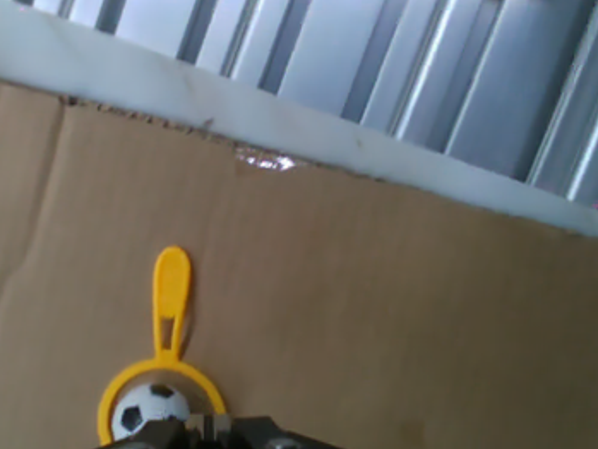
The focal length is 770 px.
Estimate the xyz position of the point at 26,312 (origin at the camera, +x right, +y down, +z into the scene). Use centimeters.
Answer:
(-12.6, 4.1, 34.8)

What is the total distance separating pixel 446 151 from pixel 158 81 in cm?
13.4

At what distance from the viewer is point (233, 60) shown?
1.150 ft

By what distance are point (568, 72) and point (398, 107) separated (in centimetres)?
7.5

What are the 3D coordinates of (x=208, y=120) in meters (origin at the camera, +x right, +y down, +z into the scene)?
(-0.041, -0.047, 0.350)

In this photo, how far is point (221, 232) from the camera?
1.143 feet

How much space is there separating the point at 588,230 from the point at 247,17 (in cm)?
17.9

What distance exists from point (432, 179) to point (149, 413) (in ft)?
0.530

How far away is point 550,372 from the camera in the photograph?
0.357 m

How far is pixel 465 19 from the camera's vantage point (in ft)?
1.155

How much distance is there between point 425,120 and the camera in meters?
0.355

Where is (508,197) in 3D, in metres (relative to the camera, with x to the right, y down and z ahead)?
(0.093, -0.012, 0.357)

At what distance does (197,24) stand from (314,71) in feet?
0.187

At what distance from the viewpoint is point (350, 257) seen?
0.351 meters

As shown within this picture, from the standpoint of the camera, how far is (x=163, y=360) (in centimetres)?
35.0

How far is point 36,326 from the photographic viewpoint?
0.349m

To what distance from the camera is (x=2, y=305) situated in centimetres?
34.8

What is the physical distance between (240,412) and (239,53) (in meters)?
0.163
